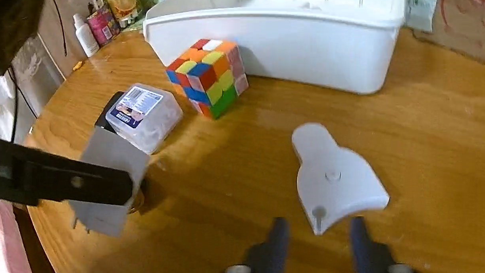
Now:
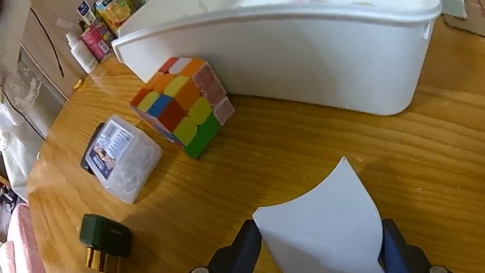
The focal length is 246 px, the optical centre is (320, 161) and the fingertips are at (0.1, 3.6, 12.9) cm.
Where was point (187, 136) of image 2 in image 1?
[214, 97]
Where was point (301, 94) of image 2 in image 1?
[299, 76]
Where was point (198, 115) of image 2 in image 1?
[224, 83]
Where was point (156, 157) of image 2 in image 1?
[177, 118]
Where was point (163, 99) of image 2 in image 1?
[201, 66]
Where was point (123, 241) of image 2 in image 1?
[143, 183]
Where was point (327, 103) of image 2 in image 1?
[318, 83]
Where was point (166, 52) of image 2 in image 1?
[190, 35]
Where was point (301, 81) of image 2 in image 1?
[300, 66]
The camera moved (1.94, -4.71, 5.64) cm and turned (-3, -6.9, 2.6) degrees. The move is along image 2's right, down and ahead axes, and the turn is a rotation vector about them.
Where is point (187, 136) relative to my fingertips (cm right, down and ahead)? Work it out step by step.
Same point in image 1: (214, 97)
Lens distortion: large, but it mostly cancels out here
Without the rotation = (214, 97) rotated by (3, 6.9, -2.6) degrees = (243, 90)
Shift in x = 243 - 187 = 56 px
Pixels from centre = 243 - 320 = -77 px
Depth = (focal length * move right - pixels from centre * move ahead) / shift = (246 * 1.94 - (-77) * 5.64) / 56 = (477.24 - (-434.28)) / 56 = 911.52 / 56 = 16.3 cm
Right of the camera ~ -9.9 cm
Down from the camera ~ -1.8 cm
From the fingertips = (right, down, depth) - fingertips = (-9.9, -1.8, 16.3) - (0.1, 3.6, 12.9) = (-10.0, -5.4, 3.4) cm
Between the fingers? no
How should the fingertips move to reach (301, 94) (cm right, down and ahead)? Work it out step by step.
Same point in image 1: (299, 76)
Lens distortion: too large to triangulate
Depth by eye ~ 17.0 cm
Right of the camera = (x - centre x) * depth / focal length = (301 - 320) * 17.0 / 246 = -1.3 cm
Down from the camera = (y - centre y) * depth / focal length = (94 - 161) * 17.0 / 246 = -4.6 cm
From the fingertips = (right, down, depth) - fingertips = (-1.3, -4.6, 17.0) - (0.1, 3.6, 12.9) = (-1.4, -8.2, 4.1) cm
Between the fingers? no
